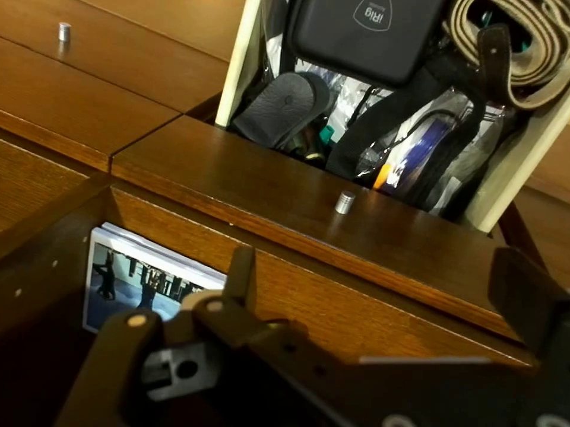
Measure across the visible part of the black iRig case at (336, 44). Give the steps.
Physical size ≈ 12.1 cm
Edge pixels: (288, 44), (427, 44)
Apparent size = 427 - 288 = 139 px
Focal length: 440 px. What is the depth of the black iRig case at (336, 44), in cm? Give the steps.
Distance from the camera = focal length · physical size / apparent size = 440 · 12.1 / 139 = 38.3 cm
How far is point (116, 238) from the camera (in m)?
0.322
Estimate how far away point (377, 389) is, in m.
0.078
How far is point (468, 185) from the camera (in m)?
0.472
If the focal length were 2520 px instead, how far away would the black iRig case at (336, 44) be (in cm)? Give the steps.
Distance from the camera = focal length · physical size / apparent size = 2520 · 12.1 / 139 = 219.4 cm
